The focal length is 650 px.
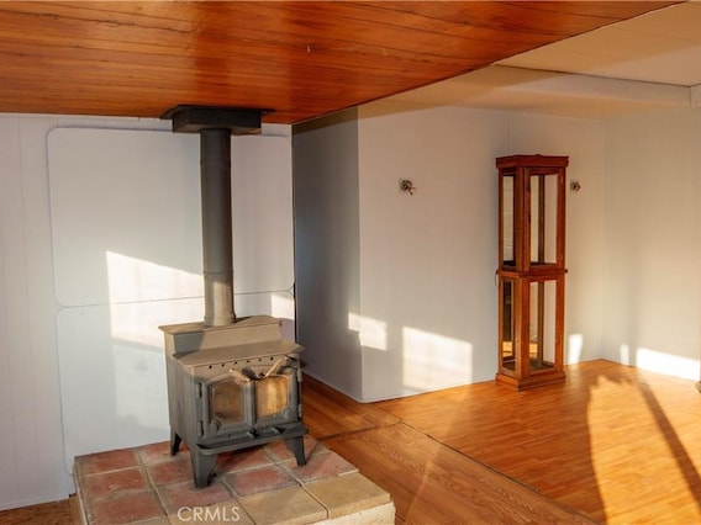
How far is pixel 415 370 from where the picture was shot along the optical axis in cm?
507

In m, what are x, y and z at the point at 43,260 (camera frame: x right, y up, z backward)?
(-1.54, 0.01, -3.27)

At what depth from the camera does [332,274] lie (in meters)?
5.24

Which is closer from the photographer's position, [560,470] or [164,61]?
[164,61]

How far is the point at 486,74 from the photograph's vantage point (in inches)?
167

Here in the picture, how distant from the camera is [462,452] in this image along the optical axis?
12.5 feet

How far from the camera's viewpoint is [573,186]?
5871 millimetres

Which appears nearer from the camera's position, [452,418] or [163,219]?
[163,219]

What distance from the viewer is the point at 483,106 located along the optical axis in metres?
5.12

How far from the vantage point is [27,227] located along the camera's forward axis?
3.23 meters

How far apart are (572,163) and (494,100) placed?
1438 millimetres

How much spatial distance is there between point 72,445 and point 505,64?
11.4 ft

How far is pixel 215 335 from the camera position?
3204 mm

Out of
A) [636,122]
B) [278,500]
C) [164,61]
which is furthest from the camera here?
[636,122]

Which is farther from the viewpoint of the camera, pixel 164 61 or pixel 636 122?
pixel 636 122

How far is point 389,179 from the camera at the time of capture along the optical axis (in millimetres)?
4885

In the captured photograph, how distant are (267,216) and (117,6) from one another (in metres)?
2.23

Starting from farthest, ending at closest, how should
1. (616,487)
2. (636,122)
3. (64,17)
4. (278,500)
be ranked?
1. (636,122)
2. (616,487)
3. (278,500)
4. (64,17)

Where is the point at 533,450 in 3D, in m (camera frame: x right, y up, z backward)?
(1.09, -1.12, -3.85)

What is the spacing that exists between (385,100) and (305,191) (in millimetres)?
1290

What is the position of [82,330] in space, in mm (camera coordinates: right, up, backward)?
(-1389, -354, -3366)

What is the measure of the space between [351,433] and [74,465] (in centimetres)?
168

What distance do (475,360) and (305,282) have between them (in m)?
1.61
